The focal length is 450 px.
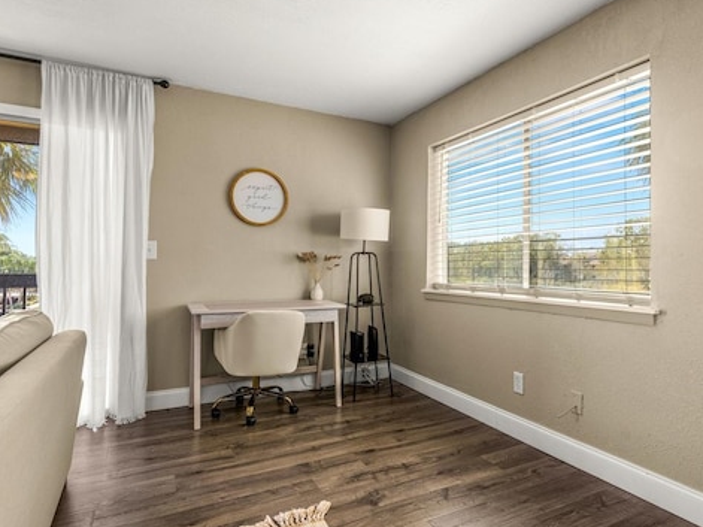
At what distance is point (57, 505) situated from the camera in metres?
2.04

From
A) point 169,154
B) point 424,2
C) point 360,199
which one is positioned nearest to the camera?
point 424,2

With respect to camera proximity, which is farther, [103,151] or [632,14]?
[103,151]

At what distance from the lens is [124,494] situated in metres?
2.18

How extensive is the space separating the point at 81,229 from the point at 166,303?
0.75 m

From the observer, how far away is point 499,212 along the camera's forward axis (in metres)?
3.01

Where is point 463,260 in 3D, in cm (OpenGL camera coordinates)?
(87, 2, -338)

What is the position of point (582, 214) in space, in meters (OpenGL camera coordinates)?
(1.27, 0.27, -2.35)

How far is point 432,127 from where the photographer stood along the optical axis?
3693 millimetres

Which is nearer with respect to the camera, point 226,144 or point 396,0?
point 396,0

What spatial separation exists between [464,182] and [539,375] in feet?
5.04

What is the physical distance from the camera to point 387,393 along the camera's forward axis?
12.3ft

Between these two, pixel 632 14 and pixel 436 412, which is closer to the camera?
pixel 632 14

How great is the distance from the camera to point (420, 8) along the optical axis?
2339mm

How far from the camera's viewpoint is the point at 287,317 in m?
3.02

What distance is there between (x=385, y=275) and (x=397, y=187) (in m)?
0.84

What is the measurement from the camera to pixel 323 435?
9.38 feet

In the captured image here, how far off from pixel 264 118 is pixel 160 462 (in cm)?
264

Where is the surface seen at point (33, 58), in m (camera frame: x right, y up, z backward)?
(-2.04, 1.32, -3.14)

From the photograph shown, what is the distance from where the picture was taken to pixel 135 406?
3234 millimetres

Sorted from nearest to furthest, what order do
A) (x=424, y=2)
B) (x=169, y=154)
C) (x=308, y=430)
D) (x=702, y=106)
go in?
(x=702, y=106), (x=424, y=2), (x=308, y=430), (x=169, y=154)

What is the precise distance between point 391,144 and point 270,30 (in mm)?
1866

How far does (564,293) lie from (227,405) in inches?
103
